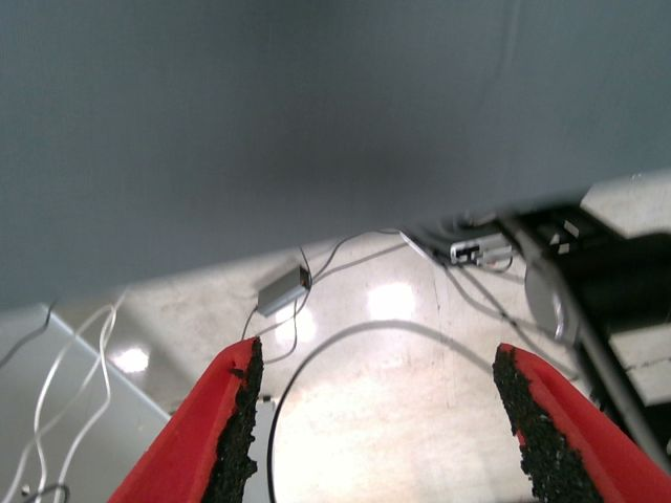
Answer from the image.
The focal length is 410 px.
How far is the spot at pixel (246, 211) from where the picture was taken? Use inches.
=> 8.2 inches
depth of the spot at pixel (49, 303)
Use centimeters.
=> 24.1 centimeters
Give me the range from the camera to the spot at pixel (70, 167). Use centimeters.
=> 18.3 centimeters
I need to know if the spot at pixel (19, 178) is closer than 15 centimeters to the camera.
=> no
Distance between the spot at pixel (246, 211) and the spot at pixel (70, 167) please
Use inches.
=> 3.2 inches
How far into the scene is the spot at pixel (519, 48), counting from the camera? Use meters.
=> 0.166 meters
